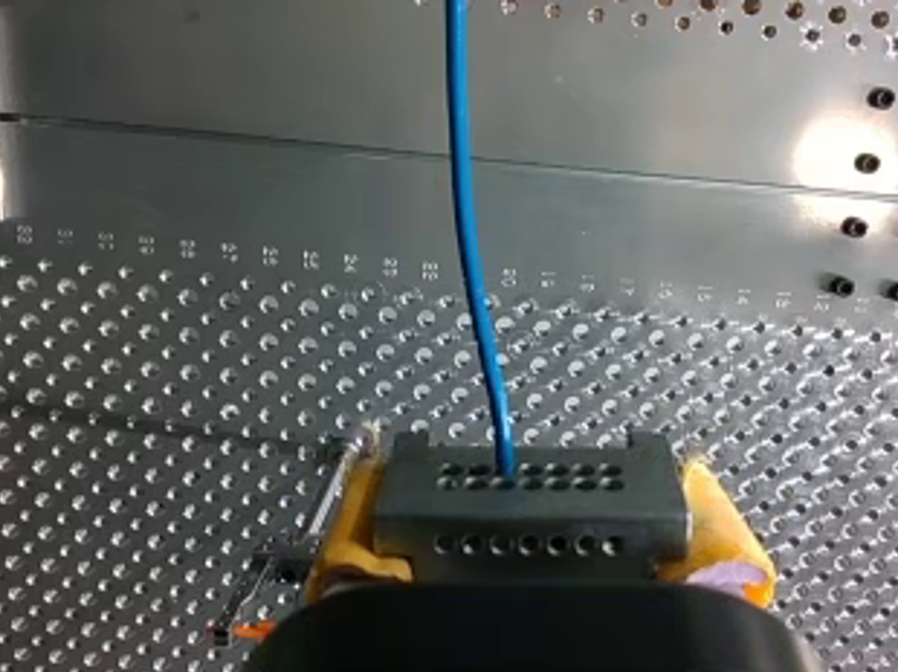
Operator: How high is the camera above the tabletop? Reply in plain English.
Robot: The camera is at 0.432 m.
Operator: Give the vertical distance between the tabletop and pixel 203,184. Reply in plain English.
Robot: Its height is 0.000 m.
